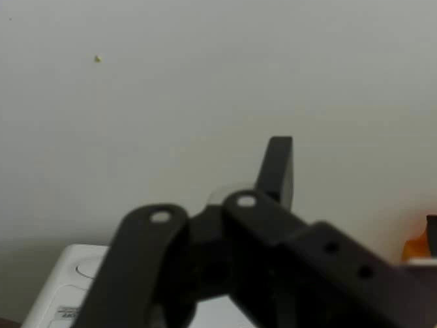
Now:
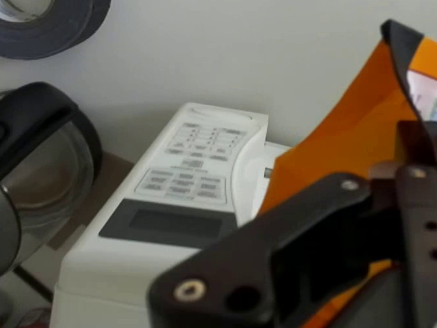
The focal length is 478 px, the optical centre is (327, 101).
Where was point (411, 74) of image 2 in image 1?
moved
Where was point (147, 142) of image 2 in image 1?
[17, 288]
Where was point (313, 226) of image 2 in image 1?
on the gripper
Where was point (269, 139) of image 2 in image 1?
hidden
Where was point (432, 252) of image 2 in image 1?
on the gripper
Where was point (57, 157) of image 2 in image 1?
out of view
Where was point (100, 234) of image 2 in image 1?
out of view
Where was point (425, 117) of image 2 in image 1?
moved
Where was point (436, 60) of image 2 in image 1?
moved
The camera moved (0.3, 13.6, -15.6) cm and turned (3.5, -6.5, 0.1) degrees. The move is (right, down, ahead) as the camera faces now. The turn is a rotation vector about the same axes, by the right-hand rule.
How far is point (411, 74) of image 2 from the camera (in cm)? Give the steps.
In image 1: it moved, so can't triangulate
Depth ≈ 17.5 cm
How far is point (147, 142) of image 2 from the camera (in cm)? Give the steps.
In image 1: (17, 288)
Lens distortion: small
With the camera's turn undone = (17, 288) rotated by (-3.5, 6.5, -0.1) degrees = (83, 310)
Shift in y = 310 − 142 = 168 px
Pixels from centre = 310 − 101 = 209 px
Depth = (focal length × move down − pixels from centre × move ahead) ÷ shift = (478 × 13.6 − 209 × (-15.6)) ÷ 168 = (6500.8 − (-3260.4)) ÷ 168 = 9761.2 ÷ 168 = 58.1 cm
